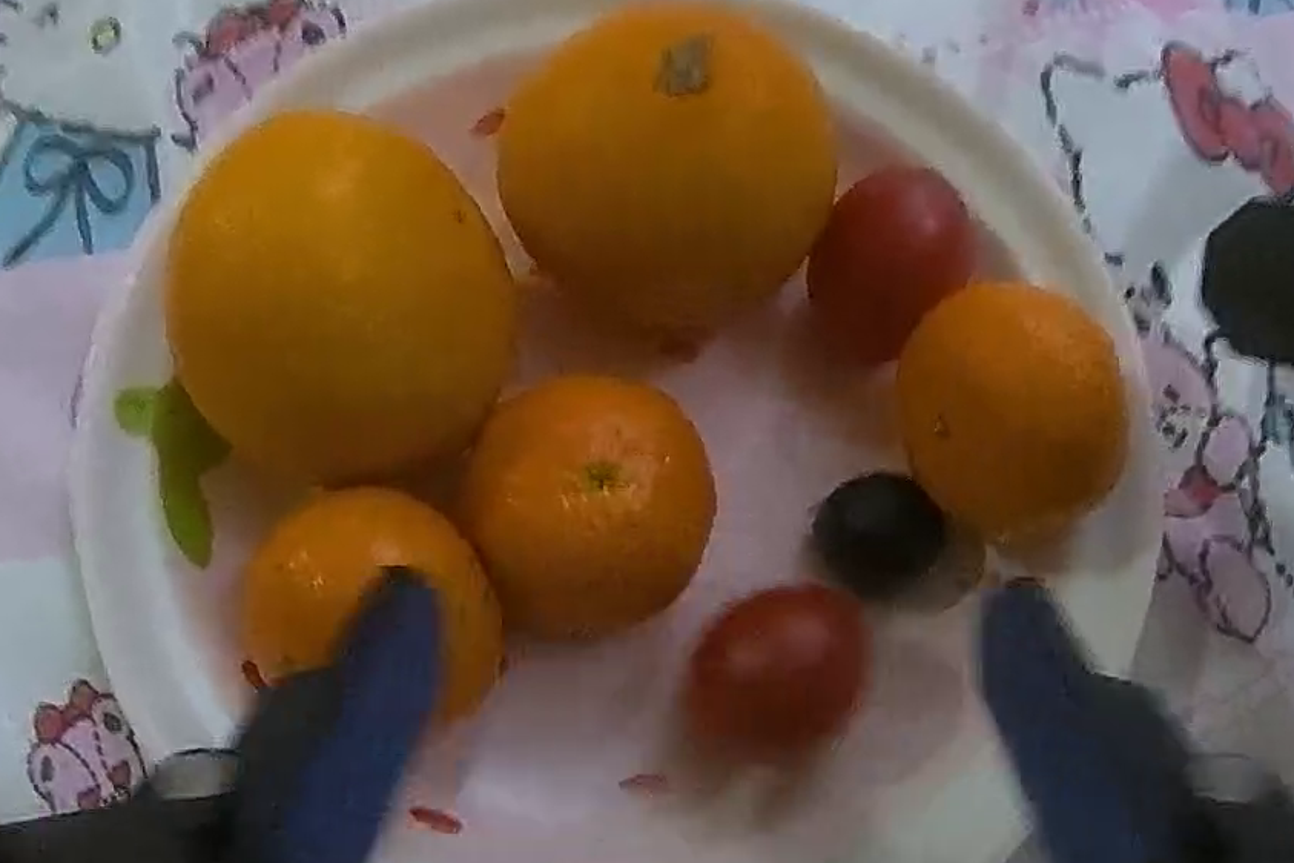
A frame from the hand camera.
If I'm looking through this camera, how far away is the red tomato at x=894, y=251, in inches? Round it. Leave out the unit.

7

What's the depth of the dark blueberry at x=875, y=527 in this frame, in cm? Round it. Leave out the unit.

16

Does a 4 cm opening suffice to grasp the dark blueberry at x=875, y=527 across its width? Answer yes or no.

yes

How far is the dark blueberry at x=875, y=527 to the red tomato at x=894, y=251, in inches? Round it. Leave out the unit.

2

